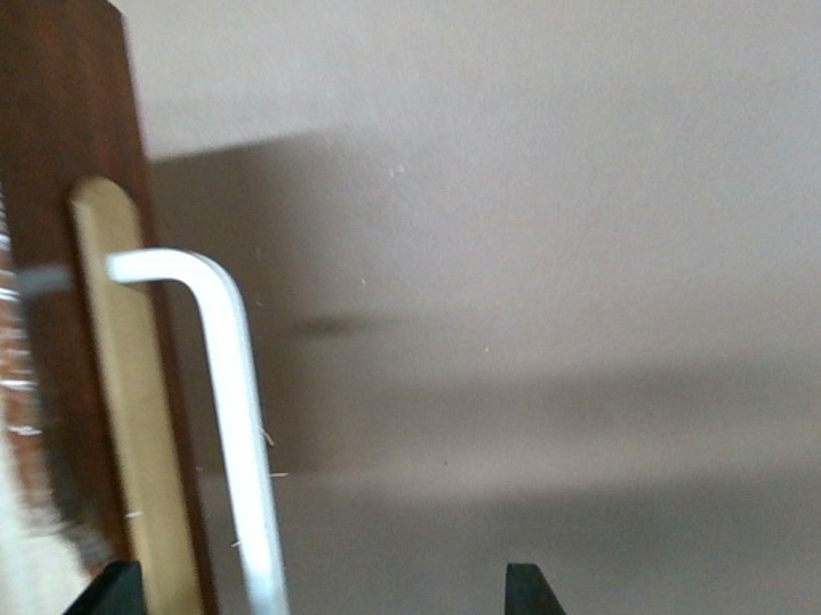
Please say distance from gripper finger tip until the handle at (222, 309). 7.6cm
